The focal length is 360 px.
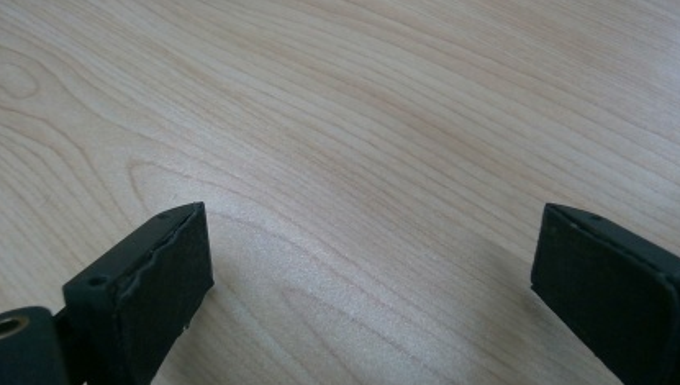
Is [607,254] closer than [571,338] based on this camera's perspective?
Yes

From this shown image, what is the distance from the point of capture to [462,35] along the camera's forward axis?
153 mm

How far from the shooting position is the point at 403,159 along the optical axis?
0.393 feet

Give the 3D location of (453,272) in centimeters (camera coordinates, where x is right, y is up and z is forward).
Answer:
(3.2, -2.3, 10.2)

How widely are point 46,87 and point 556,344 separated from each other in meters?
0.187

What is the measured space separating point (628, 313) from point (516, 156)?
70 millimetres

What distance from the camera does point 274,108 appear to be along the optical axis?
129 mm

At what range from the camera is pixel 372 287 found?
9.9 cm

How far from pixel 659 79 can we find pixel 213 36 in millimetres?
183

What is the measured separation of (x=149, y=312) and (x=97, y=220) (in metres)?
0.060

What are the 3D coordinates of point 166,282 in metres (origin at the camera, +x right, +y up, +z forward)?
(-0.033, -0.017, 0.067)

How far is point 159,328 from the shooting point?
0.065 metres

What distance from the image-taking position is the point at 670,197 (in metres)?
0.116

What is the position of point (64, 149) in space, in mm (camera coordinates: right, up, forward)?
(-92, 14, 118)

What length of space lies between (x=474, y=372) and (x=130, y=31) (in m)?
0.175

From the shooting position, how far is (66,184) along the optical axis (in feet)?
0.366

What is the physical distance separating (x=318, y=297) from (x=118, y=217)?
2.57 inches

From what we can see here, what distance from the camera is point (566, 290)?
77mm

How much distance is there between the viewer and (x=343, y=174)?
0.381ft

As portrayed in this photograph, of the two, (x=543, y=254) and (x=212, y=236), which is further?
(x=212, y=236)

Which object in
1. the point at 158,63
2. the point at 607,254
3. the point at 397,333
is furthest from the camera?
the point at 158,63

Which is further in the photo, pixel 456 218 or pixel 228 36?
pixel 228 36

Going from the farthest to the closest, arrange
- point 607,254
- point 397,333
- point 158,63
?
1. point 158,63
2. point 397,333
3. point 607,254
